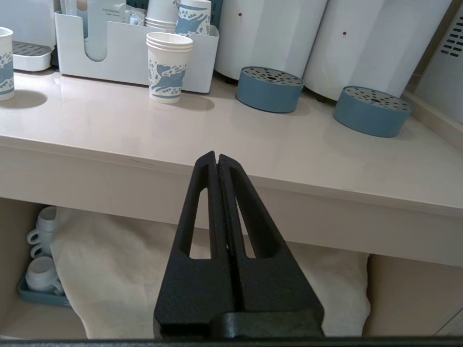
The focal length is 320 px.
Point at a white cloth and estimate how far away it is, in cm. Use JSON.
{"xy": [111, 248], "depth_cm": 67.8}
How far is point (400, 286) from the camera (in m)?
0.63
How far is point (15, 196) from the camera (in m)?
0.43
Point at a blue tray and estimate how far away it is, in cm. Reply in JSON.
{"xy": [34, 297], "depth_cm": 71.7}
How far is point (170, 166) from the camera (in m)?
0.38
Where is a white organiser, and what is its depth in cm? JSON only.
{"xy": [122, 68], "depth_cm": 56.5}
